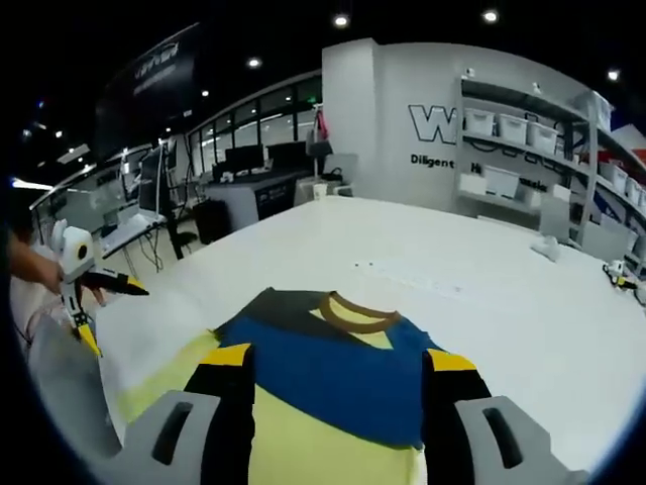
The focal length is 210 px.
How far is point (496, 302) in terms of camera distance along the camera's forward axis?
0.332 meters

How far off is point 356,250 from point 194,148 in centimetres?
711.4

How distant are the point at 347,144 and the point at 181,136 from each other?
5363mm

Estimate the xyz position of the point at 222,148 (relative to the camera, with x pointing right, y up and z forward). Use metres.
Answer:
(-2.864, 2.686, 4.443)

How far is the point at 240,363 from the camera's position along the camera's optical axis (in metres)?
0.075

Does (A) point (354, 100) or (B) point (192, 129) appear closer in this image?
(A) point (354, 100)

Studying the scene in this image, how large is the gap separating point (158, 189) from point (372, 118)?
2.250 meters

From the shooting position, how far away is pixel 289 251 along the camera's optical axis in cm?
56.3

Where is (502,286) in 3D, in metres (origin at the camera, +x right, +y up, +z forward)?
(0.381, -0.076, 0.374)

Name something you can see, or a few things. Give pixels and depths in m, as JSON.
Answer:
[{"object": "garment", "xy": [323, 354], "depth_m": 0.270}]

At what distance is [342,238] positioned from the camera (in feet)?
2.035

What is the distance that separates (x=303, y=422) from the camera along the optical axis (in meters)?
0.181

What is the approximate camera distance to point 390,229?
26.70 inches

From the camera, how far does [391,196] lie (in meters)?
2.576

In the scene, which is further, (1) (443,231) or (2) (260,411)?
(1) (443,231)

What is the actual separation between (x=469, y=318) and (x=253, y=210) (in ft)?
7.187

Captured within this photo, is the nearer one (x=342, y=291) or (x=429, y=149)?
(x=342, y=291)

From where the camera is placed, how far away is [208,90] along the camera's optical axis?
3316 mm
